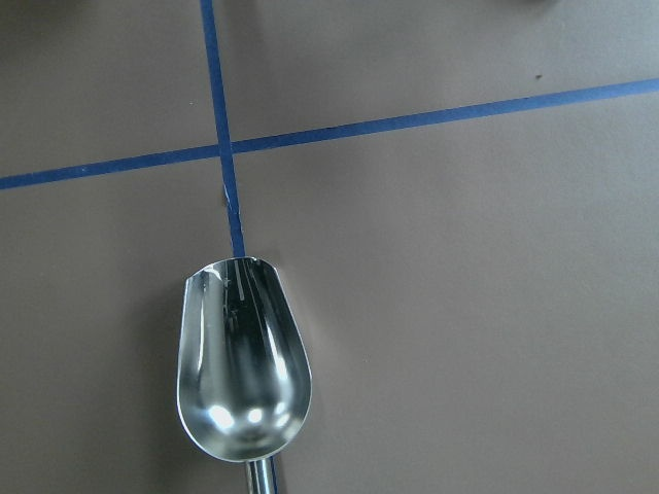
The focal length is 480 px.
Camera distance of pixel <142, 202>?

Around 0.388 meters

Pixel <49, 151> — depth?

Around 0.392 meters

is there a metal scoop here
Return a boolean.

True

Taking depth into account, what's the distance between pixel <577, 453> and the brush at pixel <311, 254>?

I don't see any brush in this image.

